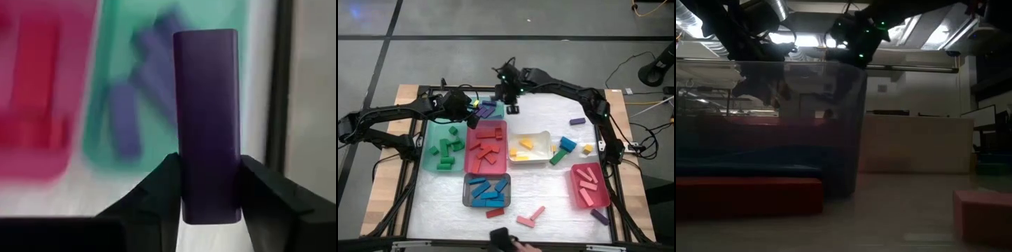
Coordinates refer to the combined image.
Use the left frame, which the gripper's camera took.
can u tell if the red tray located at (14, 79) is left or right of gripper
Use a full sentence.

The red tray located at (14, 79) is positioned to the gripper's left.

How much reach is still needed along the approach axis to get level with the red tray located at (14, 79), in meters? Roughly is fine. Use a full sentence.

Along the tool axis, the red tray located at (14, 79) sits beyond the tool tip by 0.13 m.

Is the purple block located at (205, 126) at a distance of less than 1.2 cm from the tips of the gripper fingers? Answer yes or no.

No.

